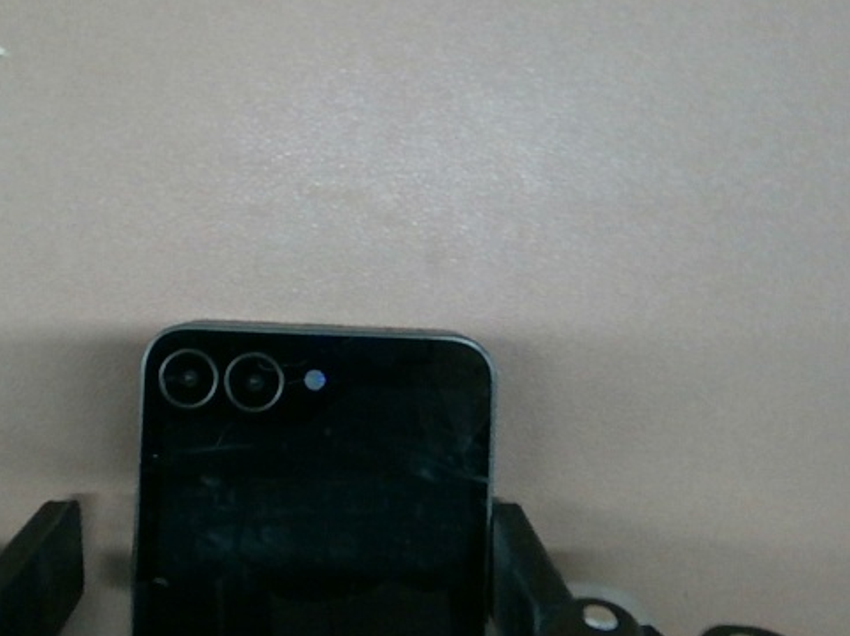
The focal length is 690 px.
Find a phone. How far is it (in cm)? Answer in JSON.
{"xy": [314, 490], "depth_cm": 13.7}
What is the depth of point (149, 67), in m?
0.15
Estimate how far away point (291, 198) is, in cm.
14.9
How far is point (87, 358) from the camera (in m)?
0.15
